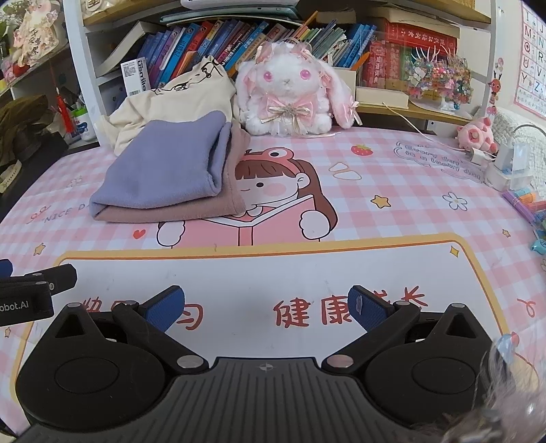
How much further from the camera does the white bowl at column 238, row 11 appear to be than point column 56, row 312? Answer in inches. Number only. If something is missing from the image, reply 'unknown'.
unknown

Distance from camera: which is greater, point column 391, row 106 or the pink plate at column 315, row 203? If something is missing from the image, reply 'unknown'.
unknown

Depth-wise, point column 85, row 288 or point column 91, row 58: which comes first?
point column 85, row 288

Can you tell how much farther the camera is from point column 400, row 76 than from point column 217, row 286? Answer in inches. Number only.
8.4

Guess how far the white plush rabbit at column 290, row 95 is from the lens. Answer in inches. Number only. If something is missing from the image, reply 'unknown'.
15.0

